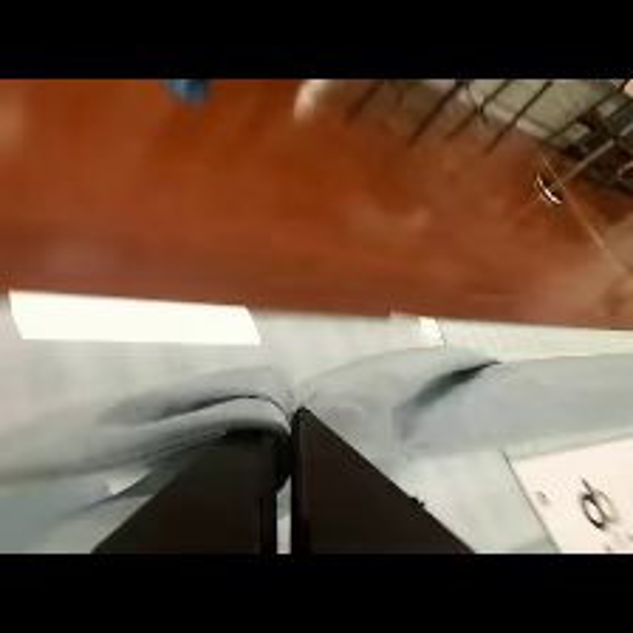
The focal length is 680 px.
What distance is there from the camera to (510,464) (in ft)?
3.399

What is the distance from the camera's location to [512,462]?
1.045 m

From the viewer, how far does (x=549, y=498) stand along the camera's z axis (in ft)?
3.414

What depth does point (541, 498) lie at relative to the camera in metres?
1.028

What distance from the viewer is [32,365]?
68.1 cm

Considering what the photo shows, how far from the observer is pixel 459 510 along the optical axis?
912mm

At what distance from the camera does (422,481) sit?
0.906 metres

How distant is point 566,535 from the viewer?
1.010 m

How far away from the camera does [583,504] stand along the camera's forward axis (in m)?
1.087

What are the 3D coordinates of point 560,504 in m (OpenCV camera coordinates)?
(0.411, 0.274, 1.050)
